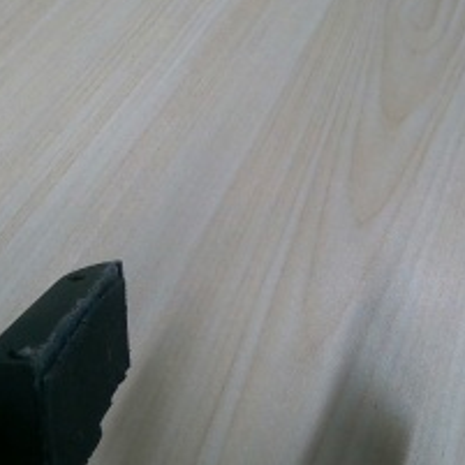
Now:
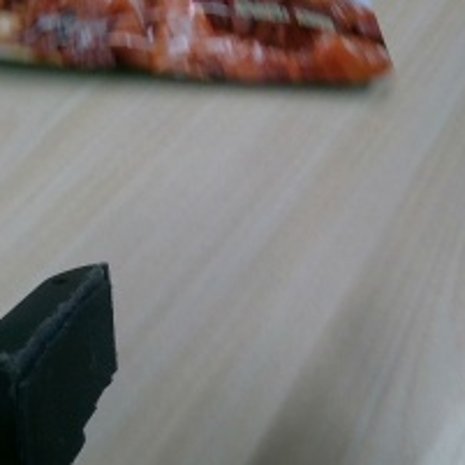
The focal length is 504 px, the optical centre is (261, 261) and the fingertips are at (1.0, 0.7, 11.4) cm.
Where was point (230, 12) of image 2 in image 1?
out of view
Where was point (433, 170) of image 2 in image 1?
[319, 52]
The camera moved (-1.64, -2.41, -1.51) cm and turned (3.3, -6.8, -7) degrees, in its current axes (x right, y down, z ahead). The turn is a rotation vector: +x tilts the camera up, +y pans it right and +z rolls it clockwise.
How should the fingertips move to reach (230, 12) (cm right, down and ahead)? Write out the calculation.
In image 1: out of view, so can't triangulate
Estimated depth ~ 19.9 cm
Right of the camera = (x - centre x) * depth / focal length = (230 - 261) * 19.9 / 504 = -1.2 cm
Down from the camera = (y - centre y) * depth / focal length = (12 - 261) * 19.9 / 504 = -9.8 cm
Offset = (right, down, depth) - fingertips = (-1.2, -9.8, 19.9) - (1.0, 0.7, 11.4) = (-2.2, -10.5, 8.5) cm
Between the fingers? no
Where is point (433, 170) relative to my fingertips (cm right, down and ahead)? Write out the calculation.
In image 1: (319, 52)
Lens distortion: small
Without the rotation = (319, 52) rotated by (-3.3, 6.8, 7) degrees = (402, 93)
Shift in y = 93 - 170 = -77 px
Pixels from centre = 93 - 261 = -168 px
Depth = (focal length * move down - pixels from centre * move ahead) / shift = (504 * (-2.41) - (-168) * (-1.51)) / (-77) = (-1214.64 - 253.68) / (-77) = -1468.32 / (-77) = 19.1 cm
Right of the camera = (x - centre x) * depth / focal length = (433 - 261) * 19.1 / 504 = 6.5 cm
Down from the camera = (y - centre y) * depth / focal length = (170 - 261) * 19.1 / 504 = -3.4 cm
Offset = (right, down, depth) - fingertips = (6.5, -3.4, 19.1) - (1.0, 0.7, 11.4) = (5.5, -4.1, 7.7) cm
Between the fingers? no
